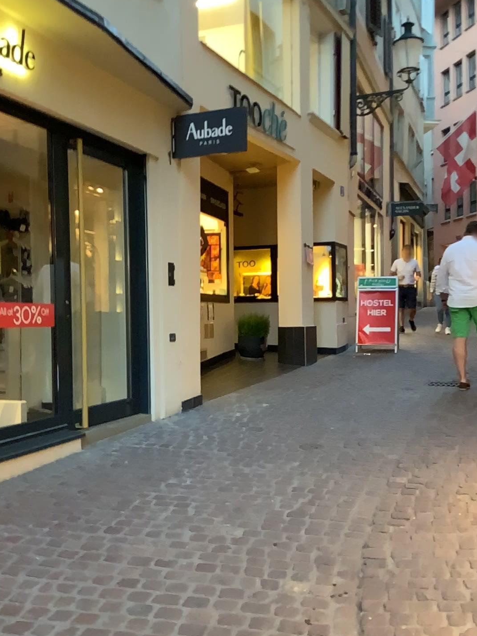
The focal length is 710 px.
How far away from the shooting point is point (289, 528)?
11.5 ft

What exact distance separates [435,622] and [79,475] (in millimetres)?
2553

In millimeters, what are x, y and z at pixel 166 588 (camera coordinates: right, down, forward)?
(-291, 1093, 2862)

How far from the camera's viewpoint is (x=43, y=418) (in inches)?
197

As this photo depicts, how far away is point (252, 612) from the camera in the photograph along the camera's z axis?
2673mm

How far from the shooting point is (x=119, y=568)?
3053 mm

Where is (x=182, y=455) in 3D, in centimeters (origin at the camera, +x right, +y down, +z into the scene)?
(-39, 96, 492)

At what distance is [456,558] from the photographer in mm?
3067

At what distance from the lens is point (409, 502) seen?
3.83m

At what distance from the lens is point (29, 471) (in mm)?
4468

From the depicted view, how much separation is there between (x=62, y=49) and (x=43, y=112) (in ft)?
1.63

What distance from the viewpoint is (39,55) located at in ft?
15.0

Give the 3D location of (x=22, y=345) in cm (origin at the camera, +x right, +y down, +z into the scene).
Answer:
(-149, 19, 492)

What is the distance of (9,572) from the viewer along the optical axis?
3.03 meters
